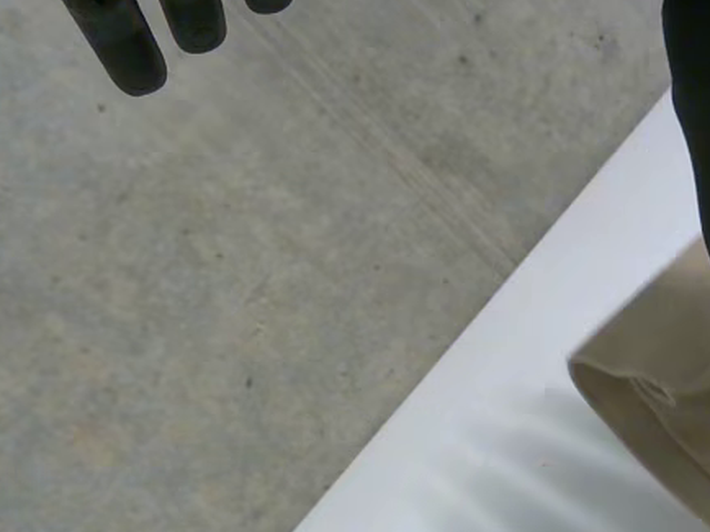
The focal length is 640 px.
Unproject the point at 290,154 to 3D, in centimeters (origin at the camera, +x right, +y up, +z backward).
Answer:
(-5.0, 8.7, -49.9)

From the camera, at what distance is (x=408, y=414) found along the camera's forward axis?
1.607 feet

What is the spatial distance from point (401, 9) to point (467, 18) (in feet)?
0.19

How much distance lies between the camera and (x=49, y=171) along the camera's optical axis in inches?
18.27

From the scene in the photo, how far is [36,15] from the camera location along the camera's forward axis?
0.46 m

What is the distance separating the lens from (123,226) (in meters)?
0.47

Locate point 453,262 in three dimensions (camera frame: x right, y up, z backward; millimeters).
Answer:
(81, 3, -524)

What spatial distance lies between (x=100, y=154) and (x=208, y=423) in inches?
8.32

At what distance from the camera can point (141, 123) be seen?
47.7 cm

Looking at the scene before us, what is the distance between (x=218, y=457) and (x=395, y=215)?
0.745 feet

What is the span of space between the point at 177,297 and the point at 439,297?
7.98 inches

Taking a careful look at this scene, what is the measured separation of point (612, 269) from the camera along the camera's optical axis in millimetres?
395

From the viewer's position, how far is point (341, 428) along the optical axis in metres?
0.50

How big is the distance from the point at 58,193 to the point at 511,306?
340 millimetres

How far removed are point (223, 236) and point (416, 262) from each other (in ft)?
0.50

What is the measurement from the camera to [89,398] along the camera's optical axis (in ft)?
1.54

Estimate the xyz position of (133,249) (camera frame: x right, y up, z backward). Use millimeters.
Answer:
(-161, 12, -475)

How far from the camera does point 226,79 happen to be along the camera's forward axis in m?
0.49
